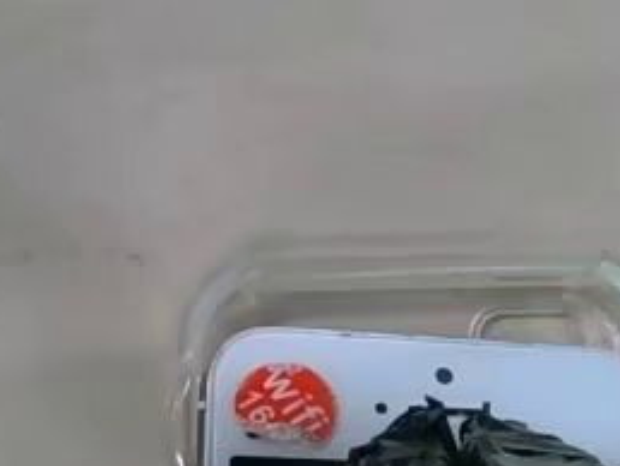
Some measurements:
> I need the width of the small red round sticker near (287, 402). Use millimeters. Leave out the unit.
11
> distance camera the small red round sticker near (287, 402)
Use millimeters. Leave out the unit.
104
